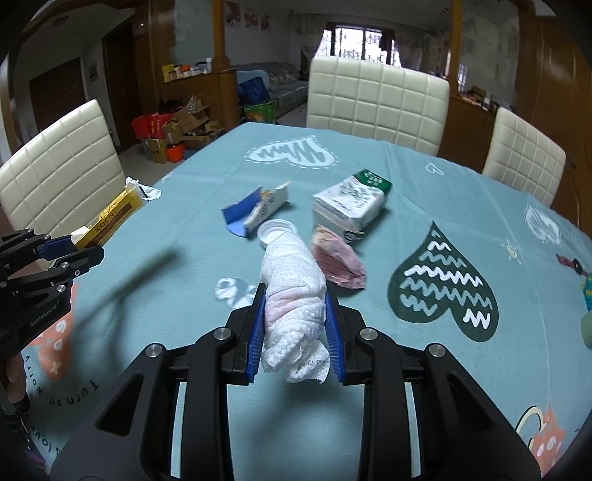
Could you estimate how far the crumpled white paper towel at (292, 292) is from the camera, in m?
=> 0.101 m
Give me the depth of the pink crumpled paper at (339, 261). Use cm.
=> 18.3 cm
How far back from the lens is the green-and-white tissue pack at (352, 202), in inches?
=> 9.5 in
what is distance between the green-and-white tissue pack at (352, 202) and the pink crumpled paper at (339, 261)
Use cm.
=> 8.7 cm
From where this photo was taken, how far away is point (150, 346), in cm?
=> 6.2 cm
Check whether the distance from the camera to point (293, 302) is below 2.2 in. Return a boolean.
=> False
